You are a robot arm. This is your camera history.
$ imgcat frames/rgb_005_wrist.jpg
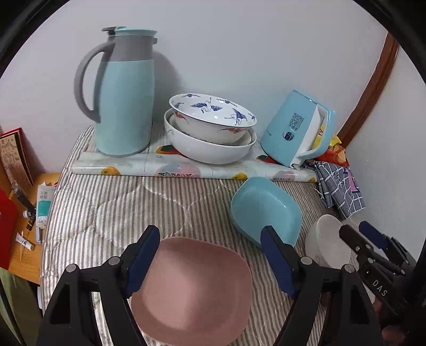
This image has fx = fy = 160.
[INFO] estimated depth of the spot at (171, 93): 341 mm
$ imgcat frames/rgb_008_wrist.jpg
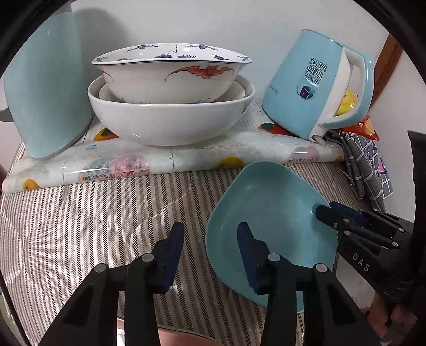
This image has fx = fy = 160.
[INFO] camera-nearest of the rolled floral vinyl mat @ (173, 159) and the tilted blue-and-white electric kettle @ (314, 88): The rolled floral vinyl mat
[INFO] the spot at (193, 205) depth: 158 mm
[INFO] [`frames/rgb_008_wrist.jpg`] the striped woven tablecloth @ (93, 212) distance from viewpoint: 130 mm
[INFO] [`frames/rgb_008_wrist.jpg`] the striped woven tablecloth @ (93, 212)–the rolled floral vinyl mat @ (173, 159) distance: 99 mm
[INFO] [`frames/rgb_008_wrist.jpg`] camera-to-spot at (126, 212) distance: 140 mm
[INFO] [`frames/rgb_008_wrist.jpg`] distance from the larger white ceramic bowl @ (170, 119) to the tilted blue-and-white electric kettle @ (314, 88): 224 mm
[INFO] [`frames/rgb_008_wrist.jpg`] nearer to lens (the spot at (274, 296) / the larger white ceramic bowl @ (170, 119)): The spot at (274, 296)
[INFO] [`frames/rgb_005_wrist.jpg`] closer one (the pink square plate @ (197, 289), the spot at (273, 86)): The pink square plate @ (197, 289)
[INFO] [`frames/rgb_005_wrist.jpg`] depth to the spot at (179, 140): 266 mm
